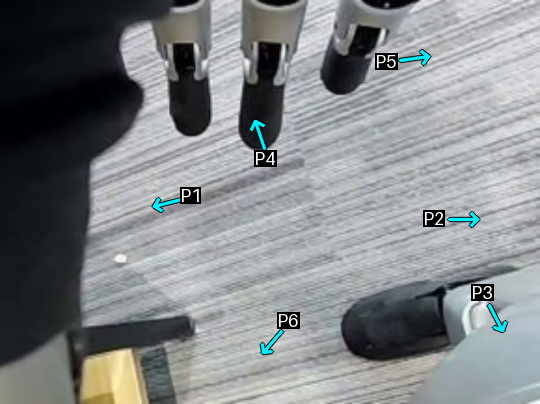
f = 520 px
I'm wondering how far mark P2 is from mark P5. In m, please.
0.177 m
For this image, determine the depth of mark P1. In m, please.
0.614 m
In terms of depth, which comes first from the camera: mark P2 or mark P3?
mark P3
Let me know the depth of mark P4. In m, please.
0.191 m
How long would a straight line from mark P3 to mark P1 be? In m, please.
0.473 m
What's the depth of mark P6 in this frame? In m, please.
0.565 m
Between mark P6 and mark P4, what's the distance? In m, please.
0.418 m
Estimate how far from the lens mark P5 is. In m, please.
0.556 m
